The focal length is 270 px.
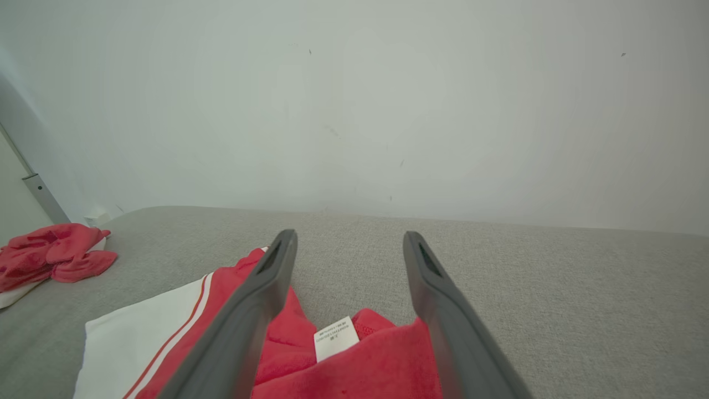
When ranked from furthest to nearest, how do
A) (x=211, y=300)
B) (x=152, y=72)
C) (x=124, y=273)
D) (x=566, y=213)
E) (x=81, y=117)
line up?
1. (x=81, y=117)
2. (x=152, y=72)
3. (x=566, y=213)
4. (x=124, y=273)
5. (x=211, y=300)

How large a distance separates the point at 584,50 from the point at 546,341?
494 millimetres

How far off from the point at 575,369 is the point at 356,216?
0.314 metres

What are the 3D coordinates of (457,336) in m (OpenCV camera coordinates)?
(0.025, 0.033, 0.065)

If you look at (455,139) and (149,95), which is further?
(149,95)

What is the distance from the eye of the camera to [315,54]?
1.833 feet

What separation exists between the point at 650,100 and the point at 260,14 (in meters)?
0.749

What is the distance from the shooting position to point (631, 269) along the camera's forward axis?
27.5 centimetres

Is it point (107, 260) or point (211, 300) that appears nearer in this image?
point (211, 300)

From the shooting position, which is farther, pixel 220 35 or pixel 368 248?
pixel 220 35

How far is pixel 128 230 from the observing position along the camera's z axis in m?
0.456

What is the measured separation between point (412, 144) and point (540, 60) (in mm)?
270

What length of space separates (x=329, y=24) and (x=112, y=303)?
55.9cm

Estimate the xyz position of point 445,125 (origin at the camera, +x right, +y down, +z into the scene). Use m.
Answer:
(0.192, -0.151, 0.561)

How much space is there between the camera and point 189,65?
0.645 meters

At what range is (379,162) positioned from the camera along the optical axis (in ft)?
2.096

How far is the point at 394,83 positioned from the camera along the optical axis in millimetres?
547

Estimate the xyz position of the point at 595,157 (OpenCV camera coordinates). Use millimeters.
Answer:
(476, -81, 516)

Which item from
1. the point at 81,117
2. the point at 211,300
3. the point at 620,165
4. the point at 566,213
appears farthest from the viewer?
the point at 81,117

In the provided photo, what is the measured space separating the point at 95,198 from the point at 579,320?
1427 millimetres

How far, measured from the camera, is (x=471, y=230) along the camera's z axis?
14.61 inches

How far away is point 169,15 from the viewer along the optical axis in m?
0.598

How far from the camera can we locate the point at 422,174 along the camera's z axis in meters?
0.628
